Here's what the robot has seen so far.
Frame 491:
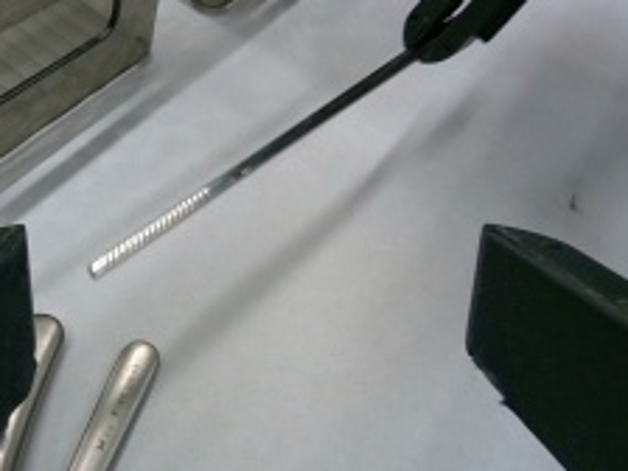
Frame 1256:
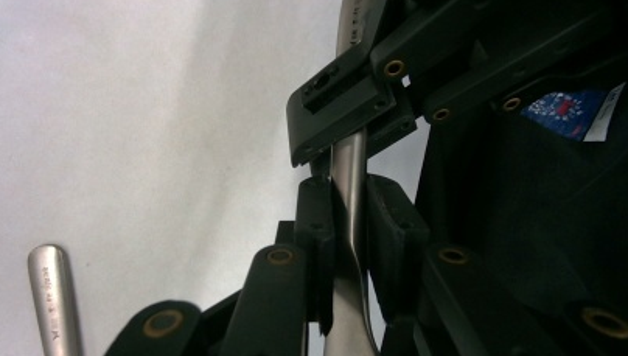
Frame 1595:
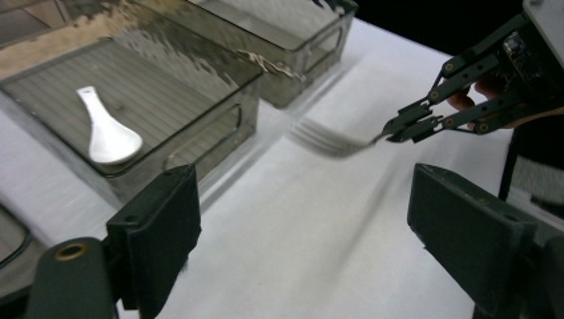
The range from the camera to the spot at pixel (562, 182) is 1176 mm.
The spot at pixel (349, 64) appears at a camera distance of 410 mm.
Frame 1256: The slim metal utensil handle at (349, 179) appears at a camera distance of 91 mm.
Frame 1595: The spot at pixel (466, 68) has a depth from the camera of 213 mm.
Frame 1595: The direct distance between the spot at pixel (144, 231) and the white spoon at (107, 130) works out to 245 mm.
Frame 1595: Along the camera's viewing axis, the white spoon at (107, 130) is 265 mm out.
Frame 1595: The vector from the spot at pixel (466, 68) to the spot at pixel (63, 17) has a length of 417 mm.
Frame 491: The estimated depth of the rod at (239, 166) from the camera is 246 mm.
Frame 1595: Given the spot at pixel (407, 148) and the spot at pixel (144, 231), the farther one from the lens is the spot at pixel (407, 148).
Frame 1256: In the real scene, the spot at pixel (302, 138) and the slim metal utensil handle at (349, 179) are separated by 17 mm, point to point.
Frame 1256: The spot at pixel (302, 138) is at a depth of 92 mm.
